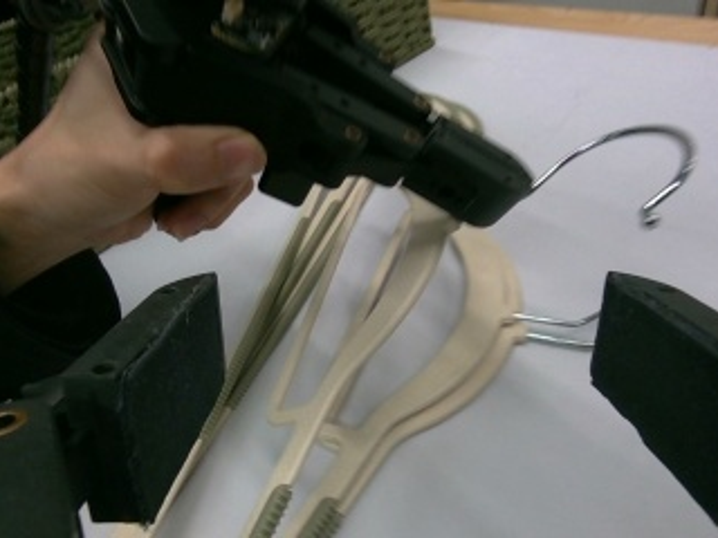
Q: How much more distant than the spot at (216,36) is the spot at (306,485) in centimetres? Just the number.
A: 6.2
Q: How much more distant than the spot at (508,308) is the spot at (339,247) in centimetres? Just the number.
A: 6.5
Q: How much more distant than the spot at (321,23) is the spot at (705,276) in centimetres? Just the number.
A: 4.8
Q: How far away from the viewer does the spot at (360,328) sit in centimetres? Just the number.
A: 24.6
